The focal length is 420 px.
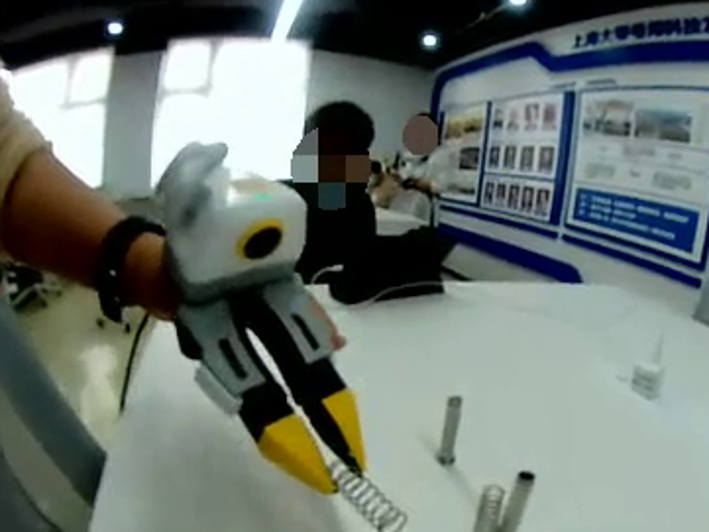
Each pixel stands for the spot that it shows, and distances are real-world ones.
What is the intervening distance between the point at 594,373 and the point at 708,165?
2037 millimetres

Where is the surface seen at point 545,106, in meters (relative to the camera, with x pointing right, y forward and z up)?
(1.435, 2.886, 1.345)

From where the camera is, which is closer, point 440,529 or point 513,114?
point 440,529

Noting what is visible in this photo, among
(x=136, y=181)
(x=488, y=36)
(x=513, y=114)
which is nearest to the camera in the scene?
(x=513, y=114)

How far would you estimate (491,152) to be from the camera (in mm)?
3614

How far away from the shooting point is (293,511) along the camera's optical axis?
0.24m

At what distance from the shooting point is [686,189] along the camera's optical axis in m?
1.73

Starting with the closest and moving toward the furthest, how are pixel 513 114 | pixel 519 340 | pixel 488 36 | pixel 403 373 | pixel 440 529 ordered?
pixel 440 529 → pixel 403 373 → pixel 519 340 → pixel 513 114 → pixel 488 36

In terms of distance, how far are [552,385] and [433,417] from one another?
0.17m

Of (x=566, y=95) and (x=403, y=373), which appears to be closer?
(x=403, y=373)

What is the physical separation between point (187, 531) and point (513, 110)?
12.298 ft

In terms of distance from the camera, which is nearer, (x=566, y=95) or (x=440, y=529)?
(x=440, y=529)

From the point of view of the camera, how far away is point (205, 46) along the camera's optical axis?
4054mm

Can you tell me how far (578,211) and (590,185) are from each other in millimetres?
212

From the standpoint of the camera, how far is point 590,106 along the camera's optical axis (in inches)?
95.34

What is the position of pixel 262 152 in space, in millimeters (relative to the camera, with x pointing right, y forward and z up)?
(-1052, 4468, 1303)

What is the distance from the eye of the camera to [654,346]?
1.892 feet

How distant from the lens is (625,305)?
2.774 ft

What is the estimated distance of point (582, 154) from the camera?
2.53 metres

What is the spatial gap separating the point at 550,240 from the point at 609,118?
1.06m

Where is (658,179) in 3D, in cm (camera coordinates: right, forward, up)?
(172.6, 191.2, 61.1)

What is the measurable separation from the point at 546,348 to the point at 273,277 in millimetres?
453

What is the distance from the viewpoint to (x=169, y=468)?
27.0cm
